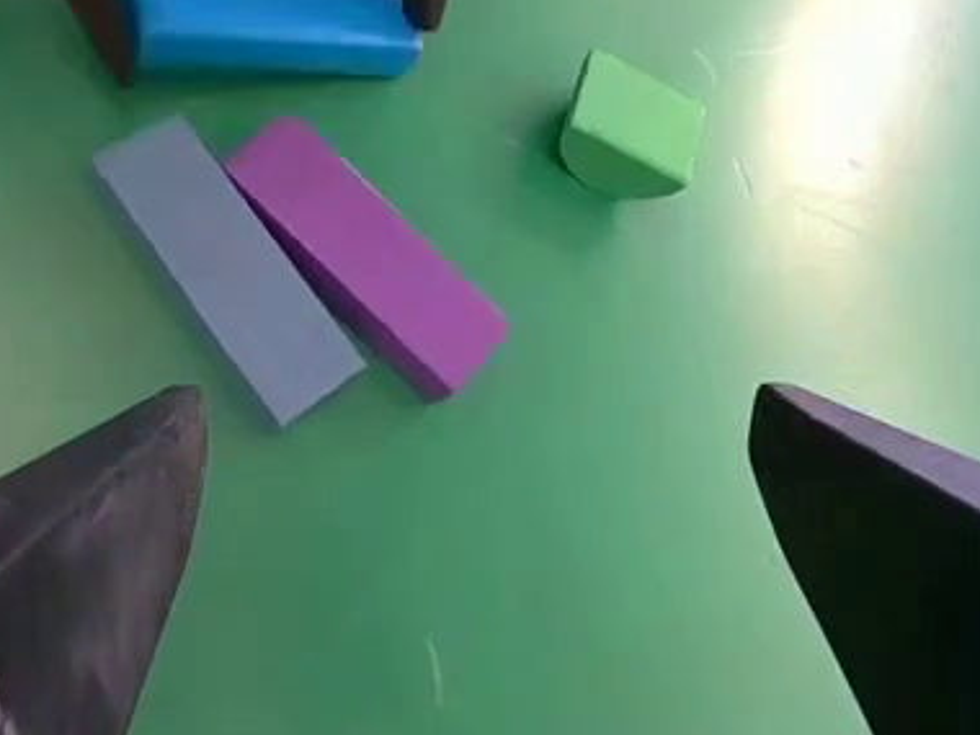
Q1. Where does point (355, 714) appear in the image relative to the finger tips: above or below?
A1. below

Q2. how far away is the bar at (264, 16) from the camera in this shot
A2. 211 millimeters

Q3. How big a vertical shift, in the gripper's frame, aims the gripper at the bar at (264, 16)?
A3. up by 46 millimeters

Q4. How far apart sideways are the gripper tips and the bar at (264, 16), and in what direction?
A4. left by 50 millimeters

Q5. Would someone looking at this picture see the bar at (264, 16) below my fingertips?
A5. no

